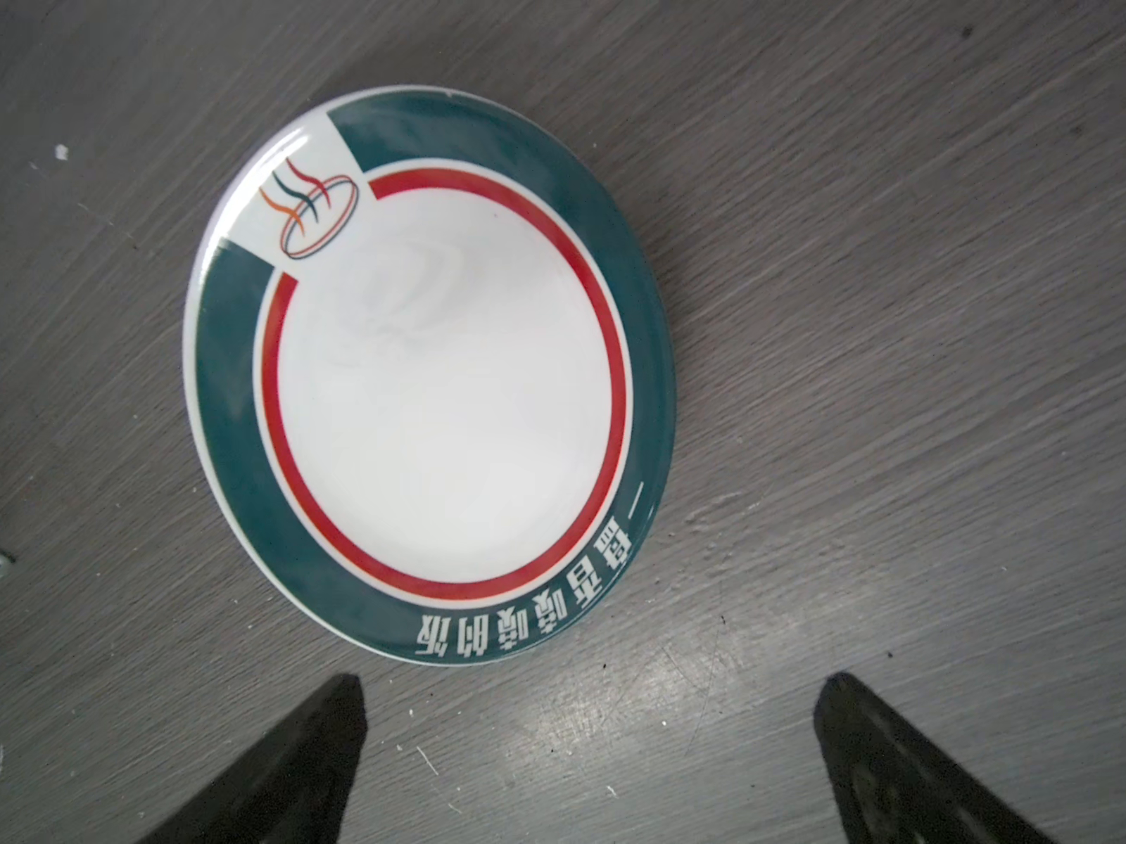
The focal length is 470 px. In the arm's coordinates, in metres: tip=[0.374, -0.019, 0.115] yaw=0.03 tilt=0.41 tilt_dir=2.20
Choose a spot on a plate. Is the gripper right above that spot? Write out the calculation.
Plate: pixel (430, 382)
Spot straight below the gripper: (665, 525)
Error right in the image ≈ -0.090 m
Error up in the image ≈ 0.055 m
Image right, in the arm's axes = (cos(yaw), sin(yaw)) = (cos(0.03), sin(0.03)) = (1.000, 0.030)
Image up, in the arm's axes = (-sin(yaw), cos(yaw)) = (-0.030, 1.000)
Move = error right × image right + error up × image up = -0.090 × (1.000, 0.030) + 0.055 × (-0.030, 1.000) = (-0.092, 0.052) m
Goal = tip + move = (0.374, -0.019) + (-0.092, 0.052) = (0.282, 0.033) m
Length of the move = √((-0.092)² + 0.052²) = 0.106 m
Lined up (within 0.02 m)? 0.106 ≥ 0.02, so no
